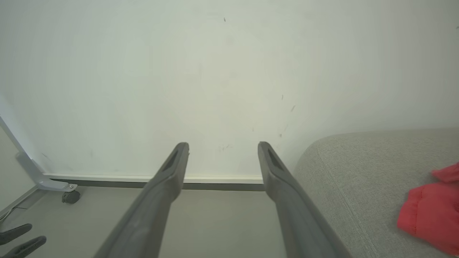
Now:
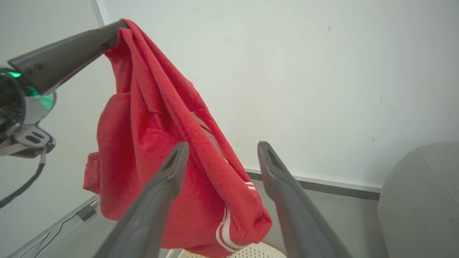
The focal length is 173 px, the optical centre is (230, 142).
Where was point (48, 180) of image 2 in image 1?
out of view
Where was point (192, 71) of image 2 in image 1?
[75, 67]
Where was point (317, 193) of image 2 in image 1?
[241, 193]
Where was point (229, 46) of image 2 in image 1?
[115, 35]
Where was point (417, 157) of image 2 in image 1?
[314, 153]
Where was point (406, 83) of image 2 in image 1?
[301, 79]
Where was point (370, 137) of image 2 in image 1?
[278, 133]
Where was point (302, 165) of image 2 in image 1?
[222, 167]
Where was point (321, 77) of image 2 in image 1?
[224, 74]
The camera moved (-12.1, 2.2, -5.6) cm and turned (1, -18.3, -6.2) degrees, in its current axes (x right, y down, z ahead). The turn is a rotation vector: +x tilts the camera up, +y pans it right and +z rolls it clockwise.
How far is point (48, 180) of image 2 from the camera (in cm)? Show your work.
Same point in image 1: out of view, so can't triangulate
Estimated depth ≈ 64.1 cm
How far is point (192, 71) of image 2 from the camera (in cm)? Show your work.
Same point in image 1: (75, 67)
Lens distortion: too large to triangulate
Estimated depth ≈ 71.5 cm
